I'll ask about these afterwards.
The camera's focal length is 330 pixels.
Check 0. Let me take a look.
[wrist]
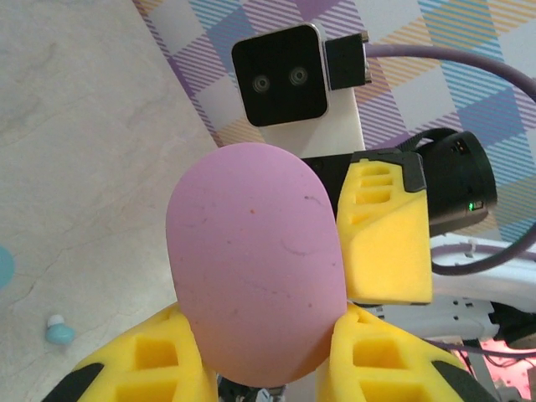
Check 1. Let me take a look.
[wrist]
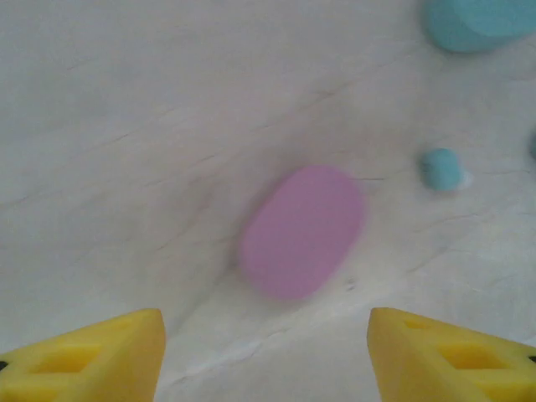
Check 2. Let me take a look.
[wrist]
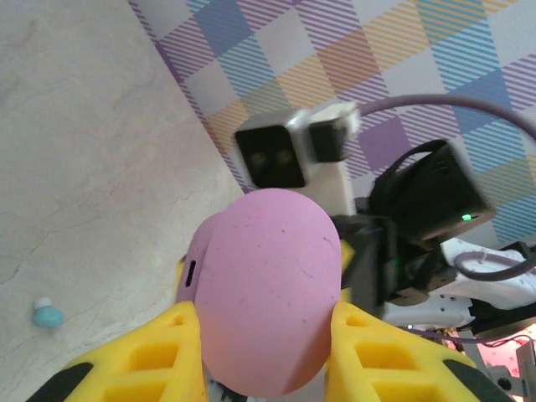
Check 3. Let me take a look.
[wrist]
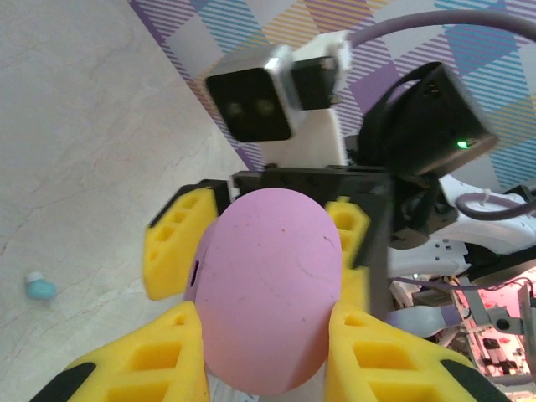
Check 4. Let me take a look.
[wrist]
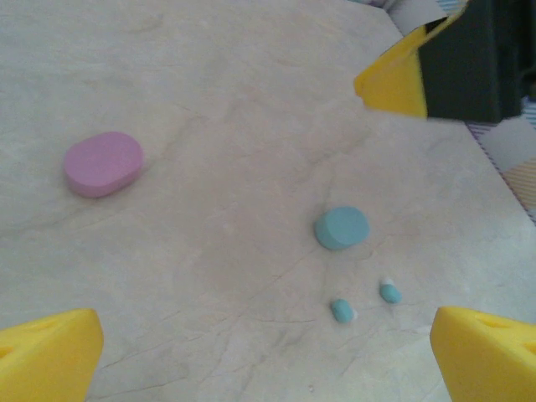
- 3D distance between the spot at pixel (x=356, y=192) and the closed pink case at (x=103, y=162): 286 mm
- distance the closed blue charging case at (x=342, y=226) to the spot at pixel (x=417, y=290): 133 mm
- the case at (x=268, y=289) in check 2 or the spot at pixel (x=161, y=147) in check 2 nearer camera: The case at (x=268, y=289) in check 2
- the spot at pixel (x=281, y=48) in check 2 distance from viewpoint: 620 mm
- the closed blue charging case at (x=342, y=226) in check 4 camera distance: 332 mm
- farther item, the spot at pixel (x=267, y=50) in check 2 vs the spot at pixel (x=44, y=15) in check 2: The spot at pixel (x=267, y=50) in check 2
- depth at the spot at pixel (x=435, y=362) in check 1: 62 mm
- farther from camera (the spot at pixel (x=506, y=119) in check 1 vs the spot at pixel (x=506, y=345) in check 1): The spot at pixel (x=506, y=119) in check 1
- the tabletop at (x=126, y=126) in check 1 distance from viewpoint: 141 mm
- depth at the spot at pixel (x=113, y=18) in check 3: 521 mm
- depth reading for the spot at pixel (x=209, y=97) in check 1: 148 mm
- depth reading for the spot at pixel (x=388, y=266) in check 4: 373 mm
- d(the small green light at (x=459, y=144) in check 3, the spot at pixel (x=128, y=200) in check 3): 359 mm
